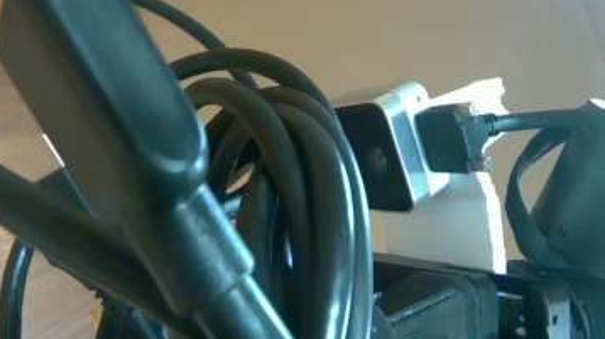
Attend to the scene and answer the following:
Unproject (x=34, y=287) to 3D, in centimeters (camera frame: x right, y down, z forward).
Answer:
(-21.8, 9.6, 45.1)

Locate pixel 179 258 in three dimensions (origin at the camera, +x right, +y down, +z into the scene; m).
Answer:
(-0.014, 0.010, 0.064)

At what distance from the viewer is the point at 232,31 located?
85.7cm

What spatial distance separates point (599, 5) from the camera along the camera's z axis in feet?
2.58

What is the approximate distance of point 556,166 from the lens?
0.747ft

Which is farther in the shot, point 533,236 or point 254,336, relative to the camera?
point 533,236

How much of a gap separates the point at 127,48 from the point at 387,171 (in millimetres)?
140

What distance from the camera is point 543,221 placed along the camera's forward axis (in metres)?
0.23

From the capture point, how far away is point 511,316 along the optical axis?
17.4 centimetres

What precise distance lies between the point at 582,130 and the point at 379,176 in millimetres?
87

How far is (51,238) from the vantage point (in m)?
0.08

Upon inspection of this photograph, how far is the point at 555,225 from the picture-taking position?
0.736 ft

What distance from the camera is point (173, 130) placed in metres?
0.06

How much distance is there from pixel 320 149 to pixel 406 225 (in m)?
0.14

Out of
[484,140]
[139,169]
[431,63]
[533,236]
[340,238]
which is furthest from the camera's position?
[431,63]

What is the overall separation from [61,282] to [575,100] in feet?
2.39

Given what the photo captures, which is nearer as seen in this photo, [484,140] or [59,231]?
[59,231]

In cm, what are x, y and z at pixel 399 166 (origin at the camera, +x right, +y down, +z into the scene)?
(3.3, -0.1, 18.9)

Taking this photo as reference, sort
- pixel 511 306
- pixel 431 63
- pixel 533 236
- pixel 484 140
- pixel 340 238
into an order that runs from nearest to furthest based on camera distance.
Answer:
pixel 340 238, pixel 511 306, pixel 484 140, pixel 533 236, pixel 431 63

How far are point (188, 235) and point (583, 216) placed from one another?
197 millimetres

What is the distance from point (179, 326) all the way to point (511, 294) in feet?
0.45

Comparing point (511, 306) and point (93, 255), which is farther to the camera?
point (511, 306)

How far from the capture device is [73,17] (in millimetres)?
62
